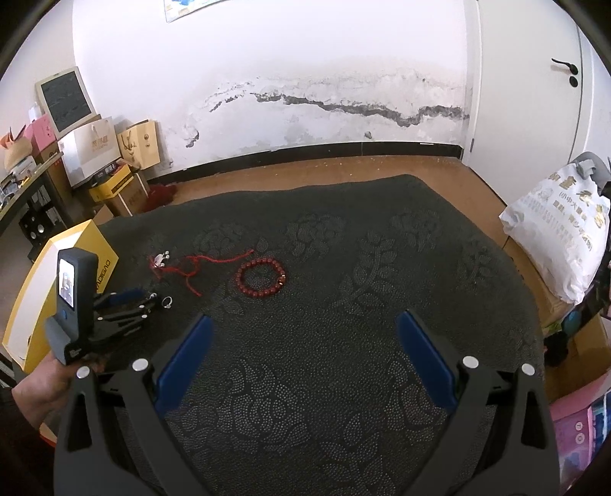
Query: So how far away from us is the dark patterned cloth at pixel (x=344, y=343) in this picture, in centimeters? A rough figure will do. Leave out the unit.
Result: 23
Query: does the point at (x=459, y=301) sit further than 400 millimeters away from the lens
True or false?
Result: False.
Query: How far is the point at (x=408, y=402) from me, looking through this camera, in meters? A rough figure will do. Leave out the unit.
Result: 0.17
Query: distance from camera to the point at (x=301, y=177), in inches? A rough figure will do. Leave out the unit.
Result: 54
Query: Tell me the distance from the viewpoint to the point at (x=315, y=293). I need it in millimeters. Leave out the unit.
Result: 279
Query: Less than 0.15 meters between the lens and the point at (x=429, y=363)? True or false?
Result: True.
